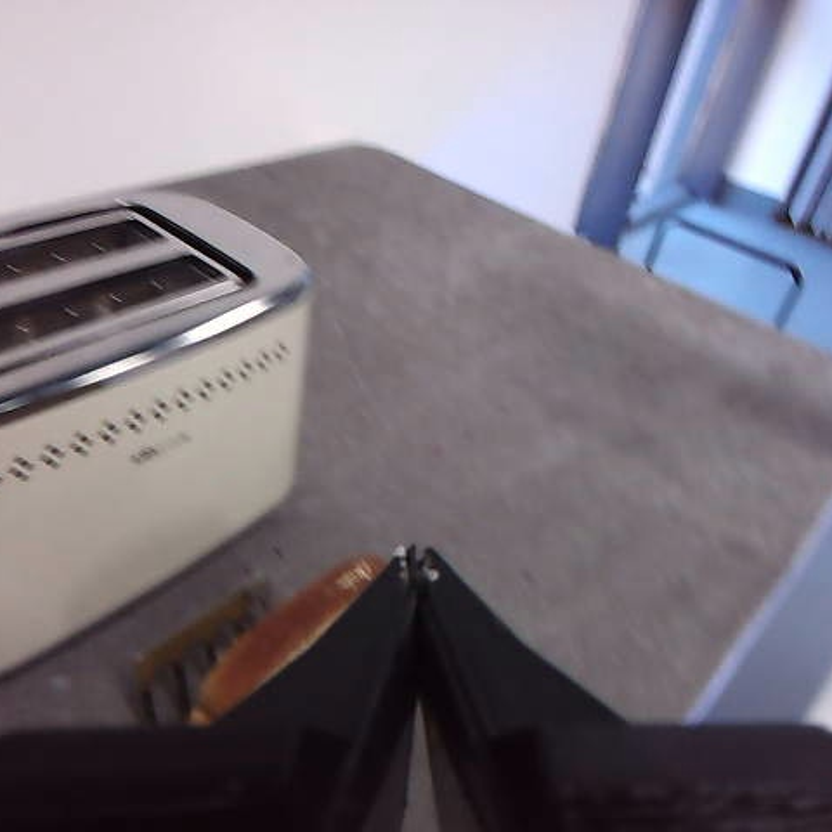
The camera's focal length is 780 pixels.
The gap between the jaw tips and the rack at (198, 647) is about 33.7 cm.
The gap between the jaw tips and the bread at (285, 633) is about 17.2 cm.
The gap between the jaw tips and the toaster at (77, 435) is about 25.7 cm.
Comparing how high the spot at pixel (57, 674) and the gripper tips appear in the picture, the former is lower.
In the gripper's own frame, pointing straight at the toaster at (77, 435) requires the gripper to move down.
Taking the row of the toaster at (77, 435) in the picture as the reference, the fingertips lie below it.
